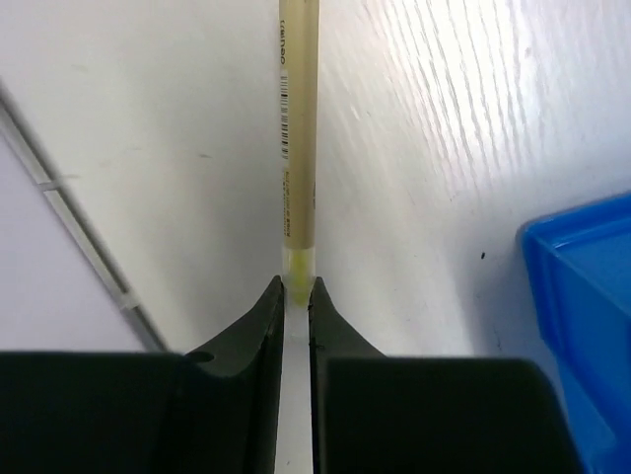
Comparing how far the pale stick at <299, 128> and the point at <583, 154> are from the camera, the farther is the point at <583, 154>.
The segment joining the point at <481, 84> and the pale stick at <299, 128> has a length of 2.9 inches.
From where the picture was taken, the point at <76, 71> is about 6.1 inches away.
